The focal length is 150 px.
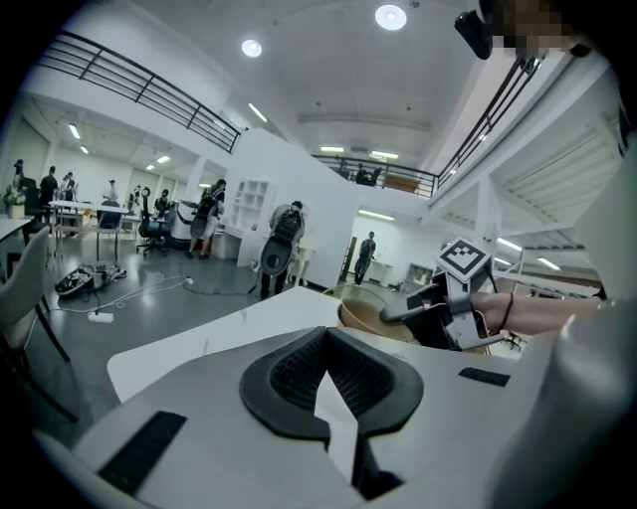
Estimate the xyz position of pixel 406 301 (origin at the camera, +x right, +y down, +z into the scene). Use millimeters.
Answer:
(133, 77, 215)

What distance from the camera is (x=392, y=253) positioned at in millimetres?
4819

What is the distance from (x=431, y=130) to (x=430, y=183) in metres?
2.512

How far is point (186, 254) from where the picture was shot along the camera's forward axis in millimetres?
2321

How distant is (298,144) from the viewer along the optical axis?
244.12 inches

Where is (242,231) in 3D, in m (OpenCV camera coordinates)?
(-1.570, -0.440, 2.739)

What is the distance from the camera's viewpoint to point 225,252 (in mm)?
2992

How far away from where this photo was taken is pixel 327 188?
2.845 metres

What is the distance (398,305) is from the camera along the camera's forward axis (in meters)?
0.221

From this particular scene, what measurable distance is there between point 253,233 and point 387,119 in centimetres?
612.0

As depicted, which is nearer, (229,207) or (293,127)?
(229,207)

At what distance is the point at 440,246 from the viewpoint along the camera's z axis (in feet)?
14.515

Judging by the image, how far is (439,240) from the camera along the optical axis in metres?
4.435

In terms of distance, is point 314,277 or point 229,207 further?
point 229,207

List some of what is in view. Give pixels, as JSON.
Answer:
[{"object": "held bowl", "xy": [363, 314]}]

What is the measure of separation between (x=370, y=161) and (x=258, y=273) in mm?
4399

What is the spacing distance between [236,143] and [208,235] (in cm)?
317.3

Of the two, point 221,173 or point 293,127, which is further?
point 293,127
